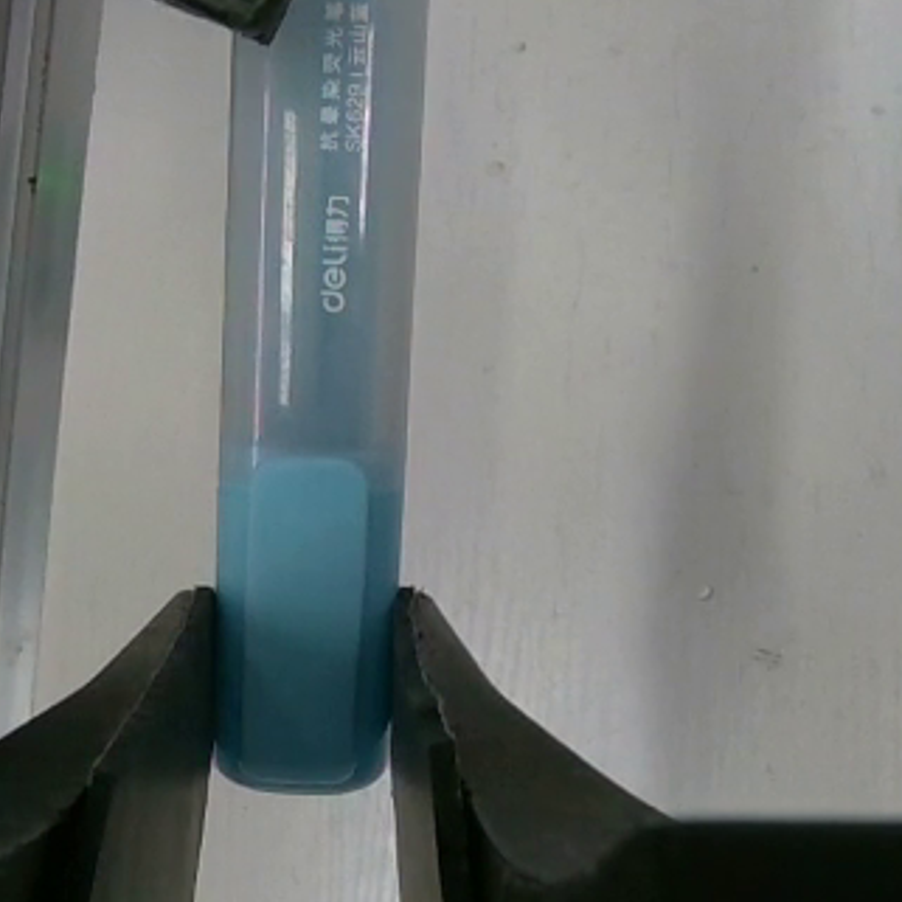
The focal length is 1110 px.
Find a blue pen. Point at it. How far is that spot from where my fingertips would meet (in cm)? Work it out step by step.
Where the fingertips would meet: at (308, 619), depth ≈ 14.9 cm
Blue pen: at (327, 102), depth ≈ 12.9 cm
Ahead = object depth - fingertip depth = 12.9 - 14.9 = -2.0 cm
Right of the fingertips ≈ 0.3 cm
Down from the fingertips ≈ -6.3 cm
Total distance = √(ahead² + right² + down²) = √((-2.0)² + 0.3² + (-6.3)²) = 6.6 cm
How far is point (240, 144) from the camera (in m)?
0.14
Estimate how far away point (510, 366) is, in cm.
28.6
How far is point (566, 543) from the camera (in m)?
0.27
